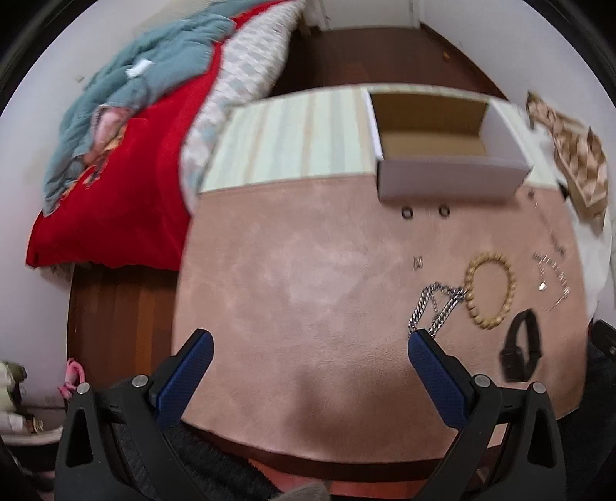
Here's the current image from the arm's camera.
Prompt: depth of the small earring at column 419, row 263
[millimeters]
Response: 223mm.

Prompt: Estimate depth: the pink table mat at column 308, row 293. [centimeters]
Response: 24.1cm.

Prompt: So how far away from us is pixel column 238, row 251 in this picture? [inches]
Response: 10.8in.

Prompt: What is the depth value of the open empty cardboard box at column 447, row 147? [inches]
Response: 10.0in.

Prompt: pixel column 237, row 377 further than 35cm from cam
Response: No.

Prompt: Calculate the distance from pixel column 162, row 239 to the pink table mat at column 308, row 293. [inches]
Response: 14.6in.

